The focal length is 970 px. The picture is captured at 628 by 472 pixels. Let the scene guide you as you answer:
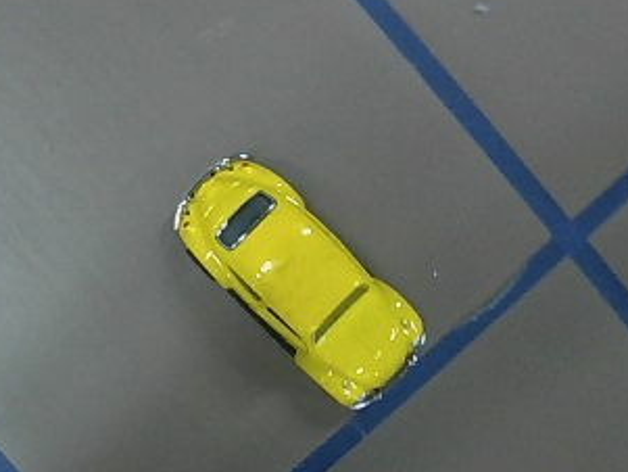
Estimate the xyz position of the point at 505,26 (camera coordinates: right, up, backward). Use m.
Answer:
(0.076, 0.084, -0.415)

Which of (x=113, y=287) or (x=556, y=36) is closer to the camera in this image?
(x=113, y=287)

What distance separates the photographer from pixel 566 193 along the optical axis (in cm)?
42.0

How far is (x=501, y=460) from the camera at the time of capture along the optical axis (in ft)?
1.360

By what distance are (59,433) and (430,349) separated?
0.157m

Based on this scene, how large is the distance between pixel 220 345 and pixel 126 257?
2.07 inches

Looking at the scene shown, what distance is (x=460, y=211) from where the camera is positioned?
411 mm

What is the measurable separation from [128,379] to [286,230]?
0.297 ft

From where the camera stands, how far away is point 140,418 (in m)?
0.386

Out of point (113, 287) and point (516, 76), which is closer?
point (113, 287)

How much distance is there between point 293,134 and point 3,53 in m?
0.120

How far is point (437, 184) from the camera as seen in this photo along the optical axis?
0.410 metres

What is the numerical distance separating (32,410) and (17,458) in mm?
21

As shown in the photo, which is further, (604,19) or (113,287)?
(604,19)

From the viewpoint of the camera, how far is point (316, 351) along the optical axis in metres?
0.370

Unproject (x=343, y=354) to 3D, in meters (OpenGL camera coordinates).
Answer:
(0.011, -0.045, -0.371)

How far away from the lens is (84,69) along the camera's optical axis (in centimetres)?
38.2

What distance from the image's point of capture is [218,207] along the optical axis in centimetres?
37.0

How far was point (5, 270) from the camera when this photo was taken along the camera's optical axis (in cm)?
37.6

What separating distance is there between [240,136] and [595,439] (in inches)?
7.70

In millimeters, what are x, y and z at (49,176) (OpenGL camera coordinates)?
(-105, 24, -379)
